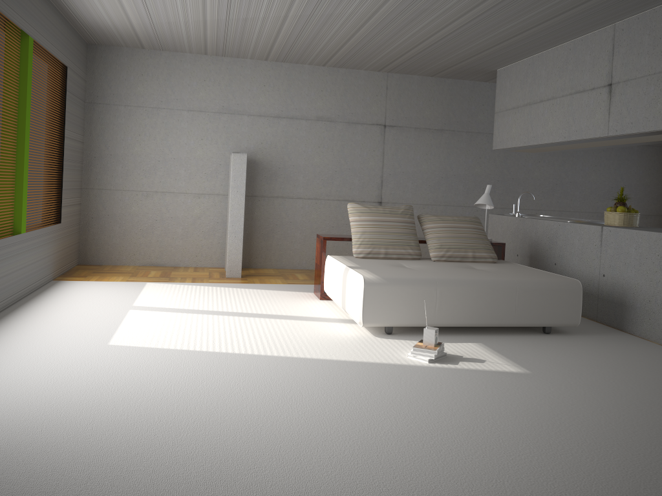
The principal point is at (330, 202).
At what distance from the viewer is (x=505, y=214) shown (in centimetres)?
825

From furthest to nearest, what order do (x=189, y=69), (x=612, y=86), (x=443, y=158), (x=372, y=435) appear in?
(x=443, y=158) > (x=189, y=69) > (x=612, y=86) > (x=372, y=435)

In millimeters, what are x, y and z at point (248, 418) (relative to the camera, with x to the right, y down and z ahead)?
(-442, 1163, 3066)

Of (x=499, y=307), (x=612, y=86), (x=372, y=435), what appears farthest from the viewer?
(x=612, y=86)

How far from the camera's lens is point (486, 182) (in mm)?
9425

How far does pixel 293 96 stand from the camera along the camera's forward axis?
8716 millimetres

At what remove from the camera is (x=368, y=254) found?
244 inches

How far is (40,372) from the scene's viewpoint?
361cm

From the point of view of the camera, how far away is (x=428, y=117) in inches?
361

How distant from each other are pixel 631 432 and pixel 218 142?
667 cm

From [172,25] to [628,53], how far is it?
16.7ft

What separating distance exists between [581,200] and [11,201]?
28.0 feet

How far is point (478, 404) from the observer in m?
3.45

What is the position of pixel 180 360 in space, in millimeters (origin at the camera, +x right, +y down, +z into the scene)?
(-1058, 1111, 4005)

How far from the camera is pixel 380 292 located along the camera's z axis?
492cm

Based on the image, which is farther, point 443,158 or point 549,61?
point 443,158

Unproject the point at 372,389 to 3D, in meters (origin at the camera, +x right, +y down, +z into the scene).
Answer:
(0.26, 1.19, 3.62)

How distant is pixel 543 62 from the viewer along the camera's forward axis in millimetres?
7254

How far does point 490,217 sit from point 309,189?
273 centimetres

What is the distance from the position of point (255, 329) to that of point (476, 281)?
6.59 feet

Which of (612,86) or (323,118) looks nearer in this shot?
(612,86)

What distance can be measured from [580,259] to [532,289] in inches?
58.3

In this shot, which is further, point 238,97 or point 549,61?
point 238,97
